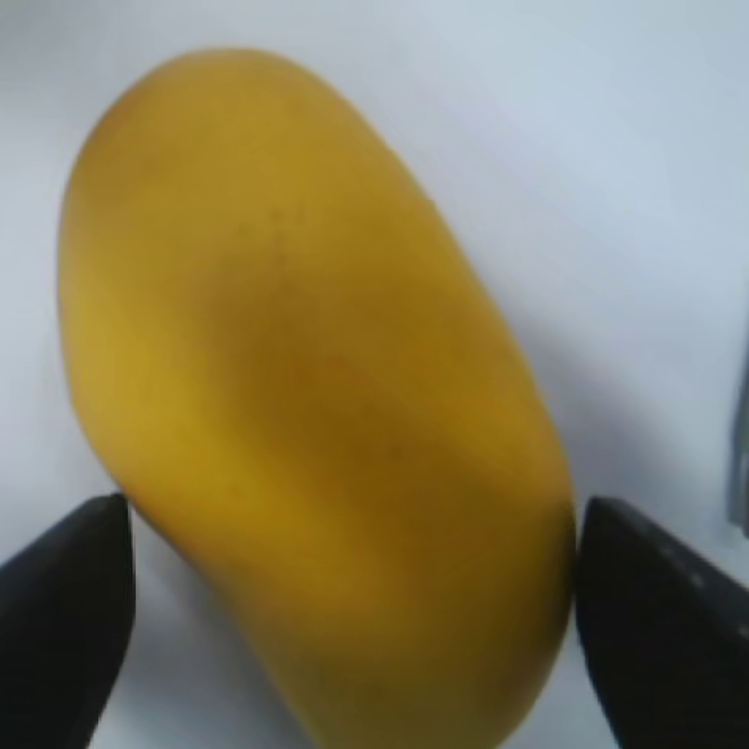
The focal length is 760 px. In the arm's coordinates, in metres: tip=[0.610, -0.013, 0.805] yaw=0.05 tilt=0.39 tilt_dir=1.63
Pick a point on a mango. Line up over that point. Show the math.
Mango: pixel (306, 422)
Where the gripper would land: (350, 547)
Offset right in the image ≈ -0.006 m
Offset up in the image ≈ 0.021 m
Image right, in the arm's axes = (cos(yaw), sin(yaw)) = (cos(0.05), sin(0.05)) = (0.999, 0.050)
Image up, in the arm's axes = (-sin(yaw), cos(yaw)) = (-0.050, 0.999)
Move = offset right · image right + offset up · image up = -0.006 · (0.999, 0.050) + 0.021 · (-0.050, 0.999) = (-0.007, 0.021) m
Goal = tip + move = (0.610, -0.013) + (-0.007, 0.021) = (0.603, 0.008) m
Distance to move = √((-0.007)² + 0.021²) = 0.022 m
Lined up before moving (within 0.02 m)? 0.022 ≥ 0.02, so no
